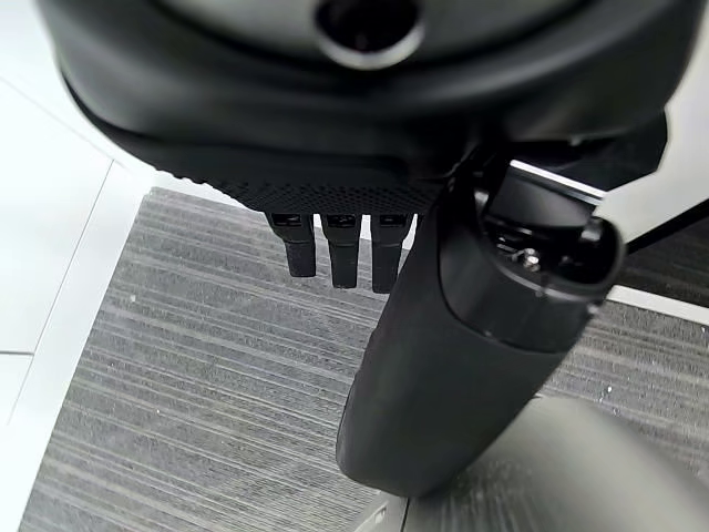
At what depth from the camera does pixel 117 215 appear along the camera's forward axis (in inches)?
25.58

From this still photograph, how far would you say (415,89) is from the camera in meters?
0.050

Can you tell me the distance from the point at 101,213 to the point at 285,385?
18.09 inches

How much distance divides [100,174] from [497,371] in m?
0.755

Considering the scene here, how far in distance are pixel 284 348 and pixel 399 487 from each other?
55.0 cm

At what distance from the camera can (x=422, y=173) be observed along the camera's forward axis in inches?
2.50

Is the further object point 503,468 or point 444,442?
point 503,468

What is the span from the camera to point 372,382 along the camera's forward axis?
8.0cm

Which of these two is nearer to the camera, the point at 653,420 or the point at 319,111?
the point at 319,111

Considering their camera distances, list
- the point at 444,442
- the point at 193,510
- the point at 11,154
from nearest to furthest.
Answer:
the point at 444,442
the point at 11,154
the point at 193,510

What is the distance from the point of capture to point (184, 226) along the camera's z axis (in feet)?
2.237

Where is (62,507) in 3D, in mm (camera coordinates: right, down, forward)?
(-546, 401, 580)

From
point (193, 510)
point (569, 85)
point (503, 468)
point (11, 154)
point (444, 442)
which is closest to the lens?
point (569, 85)

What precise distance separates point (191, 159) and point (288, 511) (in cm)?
64.4

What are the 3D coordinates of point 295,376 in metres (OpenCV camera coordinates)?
(-0.138, 0.174, 0.602)

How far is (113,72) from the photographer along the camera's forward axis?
48 mm

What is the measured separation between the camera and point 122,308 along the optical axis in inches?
25.75

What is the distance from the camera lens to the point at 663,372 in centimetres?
58.4

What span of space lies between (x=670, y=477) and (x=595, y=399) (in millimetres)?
594

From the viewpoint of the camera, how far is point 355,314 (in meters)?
0.621

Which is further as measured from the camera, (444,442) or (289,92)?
(444,442)

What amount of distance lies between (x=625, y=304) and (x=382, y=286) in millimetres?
612

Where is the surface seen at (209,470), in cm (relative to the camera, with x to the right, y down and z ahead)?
(-27.7, 32.6, 57.5)
